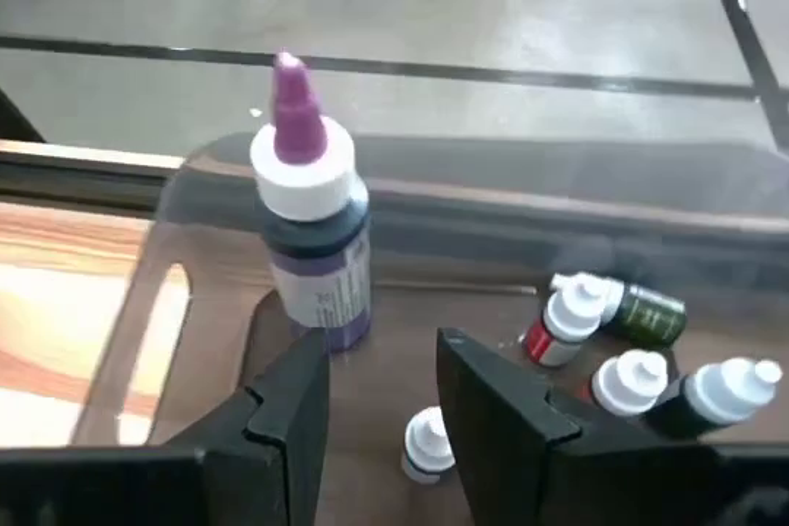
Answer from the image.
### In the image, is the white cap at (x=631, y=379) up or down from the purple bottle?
down

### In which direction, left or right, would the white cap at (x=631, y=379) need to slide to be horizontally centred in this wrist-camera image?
left

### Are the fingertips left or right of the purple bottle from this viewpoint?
right

